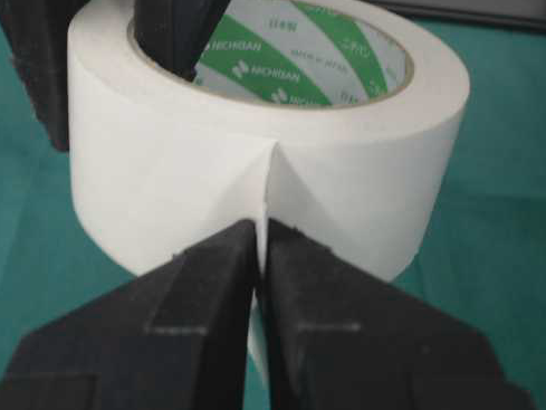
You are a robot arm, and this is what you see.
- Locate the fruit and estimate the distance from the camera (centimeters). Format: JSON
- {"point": null, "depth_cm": null}
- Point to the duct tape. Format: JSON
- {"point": [185, 156]}
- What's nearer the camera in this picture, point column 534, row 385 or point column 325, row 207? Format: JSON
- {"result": "point column 325, row 207"}
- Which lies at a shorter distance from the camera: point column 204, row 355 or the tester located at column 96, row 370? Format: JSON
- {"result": null}
